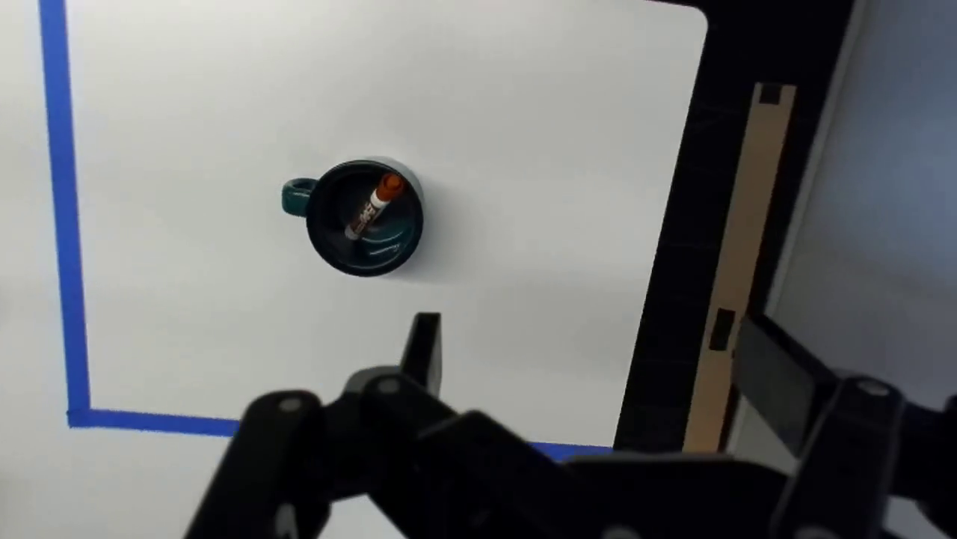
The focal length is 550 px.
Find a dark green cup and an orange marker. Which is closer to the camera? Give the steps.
Dark green cup: pixel (390, 241), depth ≈ 55.8 cm
Orange marker: pixel (371, 212), depth ≈ 50.2 cm
Comparison: 50.2 < 55.8
Closer to the camera: orange marker
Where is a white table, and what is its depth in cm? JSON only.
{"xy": [538, 172], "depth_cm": 57.6}
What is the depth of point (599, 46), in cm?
54.2
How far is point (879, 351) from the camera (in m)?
1.07
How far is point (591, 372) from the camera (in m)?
0.65
